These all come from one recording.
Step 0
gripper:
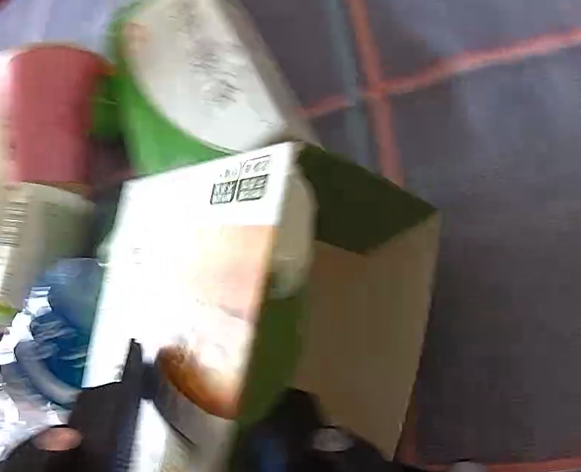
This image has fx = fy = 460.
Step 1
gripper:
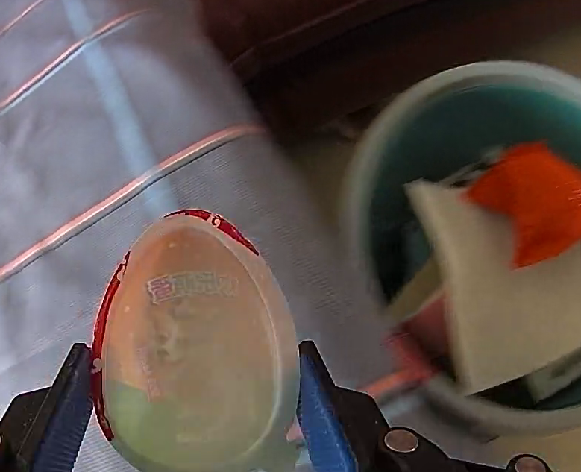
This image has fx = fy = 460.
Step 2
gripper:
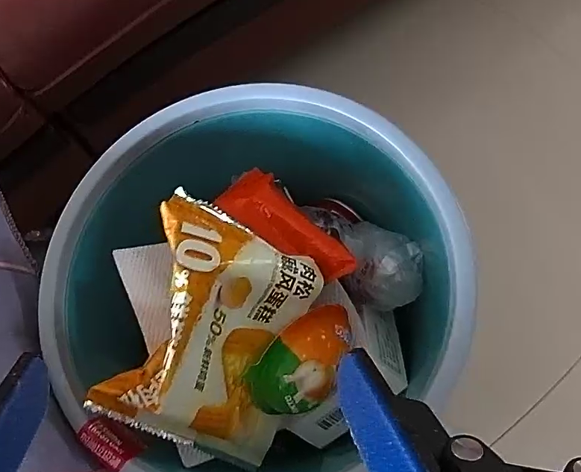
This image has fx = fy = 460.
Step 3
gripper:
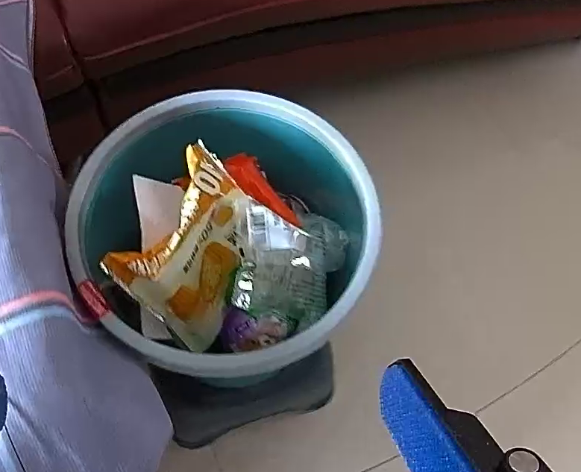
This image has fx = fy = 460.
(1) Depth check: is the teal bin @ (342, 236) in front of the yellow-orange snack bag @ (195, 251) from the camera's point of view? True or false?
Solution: false
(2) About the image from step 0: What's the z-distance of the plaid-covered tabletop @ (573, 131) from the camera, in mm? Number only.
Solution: 144
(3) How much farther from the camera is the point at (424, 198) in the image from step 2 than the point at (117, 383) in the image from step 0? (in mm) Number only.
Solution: 141
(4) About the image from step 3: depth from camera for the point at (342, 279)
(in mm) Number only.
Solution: 360
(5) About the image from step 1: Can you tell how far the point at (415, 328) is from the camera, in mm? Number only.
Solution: 276
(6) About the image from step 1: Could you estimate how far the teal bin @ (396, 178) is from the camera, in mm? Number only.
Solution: 308
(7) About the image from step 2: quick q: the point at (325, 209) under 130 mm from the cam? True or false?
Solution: false
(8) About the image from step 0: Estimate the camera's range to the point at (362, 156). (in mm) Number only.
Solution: 185
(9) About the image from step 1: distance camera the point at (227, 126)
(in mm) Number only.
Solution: 244
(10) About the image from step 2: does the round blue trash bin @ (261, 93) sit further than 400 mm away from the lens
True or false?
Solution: false
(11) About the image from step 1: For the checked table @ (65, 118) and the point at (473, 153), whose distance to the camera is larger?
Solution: point at (473, 153)
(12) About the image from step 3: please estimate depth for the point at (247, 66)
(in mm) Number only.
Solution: 697
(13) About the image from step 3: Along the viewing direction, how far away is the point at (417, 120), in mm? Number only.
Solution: 969
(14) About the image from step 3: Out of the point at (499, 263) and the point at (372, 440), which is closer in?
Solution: point at (372, 440)
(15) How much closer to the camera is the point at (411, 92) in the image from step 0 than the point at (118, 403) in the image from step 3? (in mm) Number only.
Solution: 46
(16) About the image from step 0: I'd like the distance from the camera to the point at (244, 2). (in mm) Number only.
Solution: 238
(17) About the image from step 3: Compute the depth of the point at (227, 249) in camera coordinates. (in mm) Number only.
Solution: 319
